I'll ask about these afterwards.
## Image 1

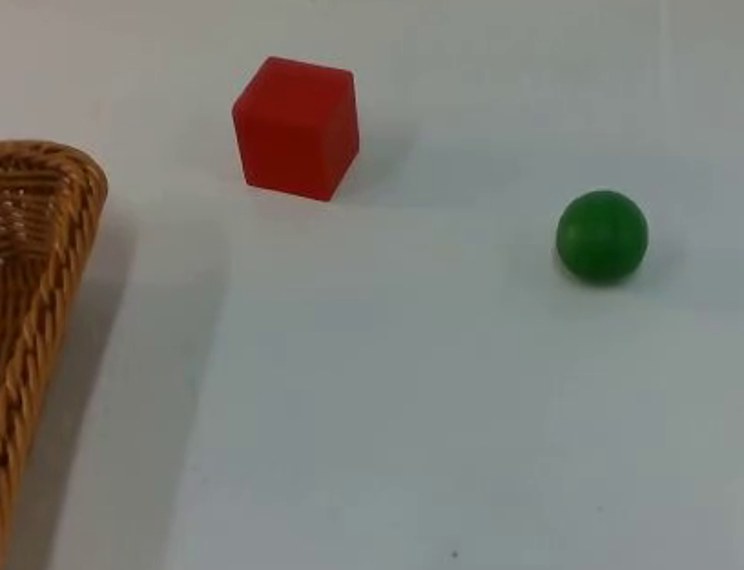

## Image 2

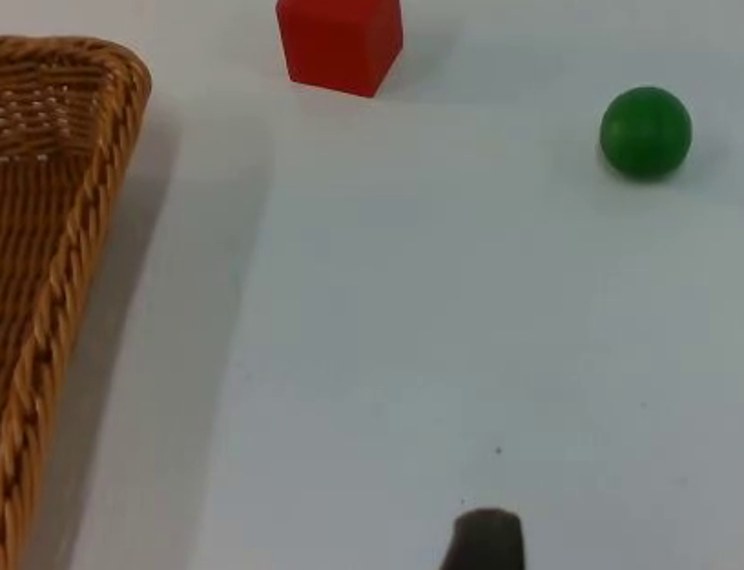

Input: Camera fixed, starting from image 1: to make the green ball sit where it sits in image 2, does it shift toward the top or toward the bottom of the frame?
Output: Toward the top.
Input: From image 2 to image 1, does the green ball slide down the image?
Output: Yes.
